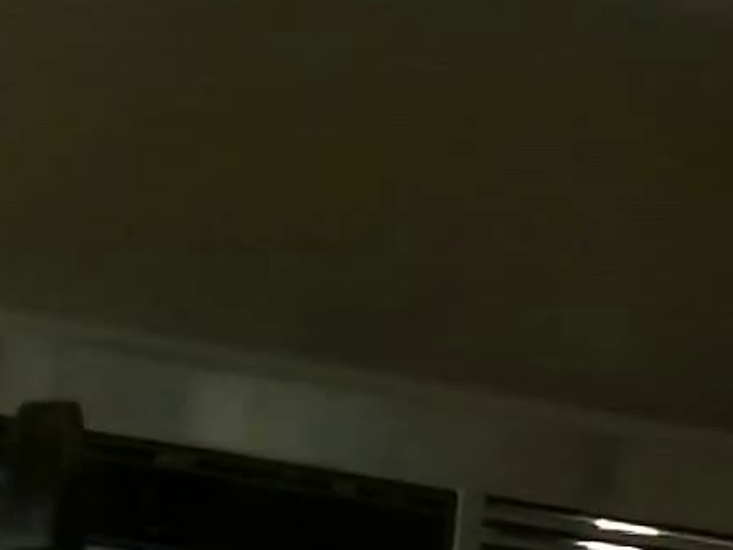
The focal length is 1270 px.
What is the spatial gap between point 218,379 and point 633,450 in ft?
0.390

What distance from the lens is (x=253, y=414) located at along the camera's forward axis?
34.7cm

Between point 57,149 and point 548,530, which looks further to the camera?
point 548,530

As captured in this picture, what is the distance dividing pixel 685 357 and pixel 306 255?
105 mm

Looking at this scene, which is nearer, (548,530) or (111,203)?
(111,203)

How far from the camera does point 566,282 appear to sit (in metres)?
0.323

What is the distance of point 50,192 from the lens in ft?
0.979

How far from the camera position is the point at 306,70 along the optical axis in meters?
0.264

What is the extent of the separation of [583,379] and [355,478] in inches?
2.67

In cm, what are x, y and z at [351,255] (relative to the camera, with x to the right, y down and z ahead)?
(-0.4, -0.5, 31.6)

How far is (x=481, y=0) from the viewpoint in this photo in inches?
9.82

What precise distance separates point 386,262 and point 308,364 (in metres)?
0.049

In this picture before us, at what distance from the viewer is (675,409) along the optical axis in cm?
36.7

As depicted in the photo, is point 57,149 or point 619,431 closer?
point 57,149

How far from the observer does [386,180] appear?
293 mm

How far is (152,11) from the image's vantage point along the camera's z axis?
25.1 cm

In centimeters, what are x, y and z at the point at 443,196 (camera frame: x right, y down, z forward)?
(1.7, -1.8, 29.7)

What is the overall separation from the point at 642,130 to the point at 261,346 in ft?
0.398

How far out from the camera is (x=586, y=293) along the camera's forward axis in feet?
1.068

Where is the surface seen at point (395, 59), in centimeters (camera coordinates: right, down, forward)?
(0.5, -4.3, 26.1)

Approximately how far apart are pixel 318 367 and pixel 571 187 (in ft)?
0.310
